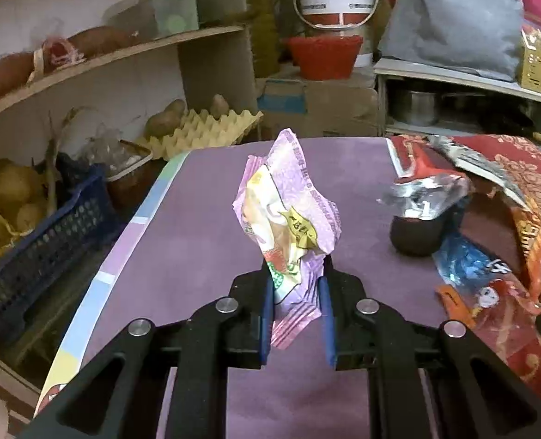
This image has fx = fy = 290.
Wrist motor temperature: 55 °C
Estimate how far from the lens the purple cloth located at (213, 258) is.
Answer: 289 mm
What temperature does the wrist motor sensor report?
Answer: The wrist motor sensor reports 55 °C.
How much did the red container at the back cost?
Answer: Can't tell from the photo
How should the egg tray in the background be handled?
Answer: Lift gently, without squeezing
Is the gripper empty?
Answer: No, it is holding a crumpled wrapper.
